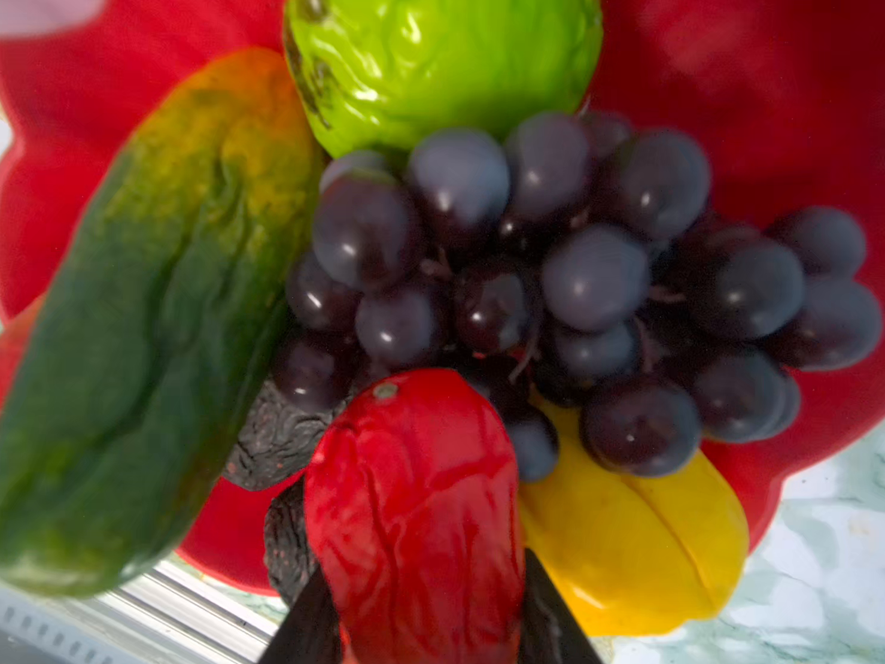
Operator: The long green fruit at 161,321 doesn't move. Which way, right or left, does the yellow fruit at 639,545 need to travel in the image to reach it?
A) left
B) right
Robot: A)
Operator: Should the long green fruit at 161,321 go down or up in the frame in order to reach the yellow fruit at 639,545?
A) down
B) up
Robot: A)
